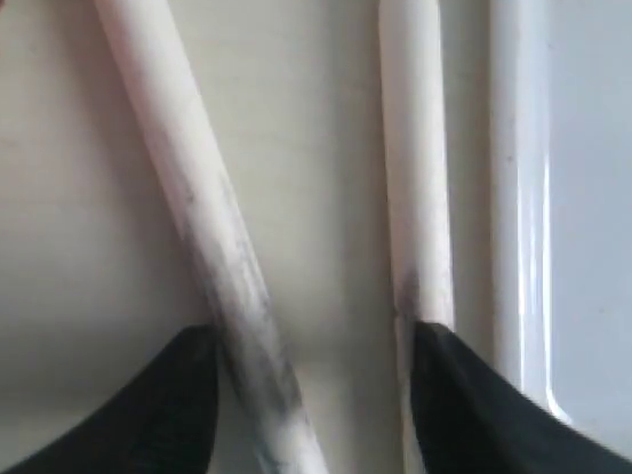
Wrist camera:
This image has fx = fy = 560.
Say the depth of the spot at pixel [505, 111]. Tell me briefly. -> 13.6 centimeters.
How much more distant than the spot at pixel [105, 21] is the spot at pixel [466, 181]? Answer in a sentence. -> I'd say 2.3 centimeters.
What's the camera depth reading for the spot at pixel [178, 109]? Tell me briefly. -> 11.6 centimeters, roughly.
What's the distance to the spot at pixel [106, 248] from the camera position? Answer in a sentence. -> I'd say 12.2 centimeters.
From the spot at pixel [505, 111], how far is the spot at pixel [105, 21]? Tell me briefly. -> 9.2 centimeters or so.
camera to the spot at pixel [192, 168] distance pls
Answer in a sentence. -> It's roughly 11.7 centimeters from the lens.
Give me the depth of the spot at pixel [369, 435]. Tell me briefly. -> Around 13.9 centimeters.
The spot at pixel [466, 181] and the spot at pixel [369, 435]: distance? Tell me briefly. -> ~6.6 centimeters
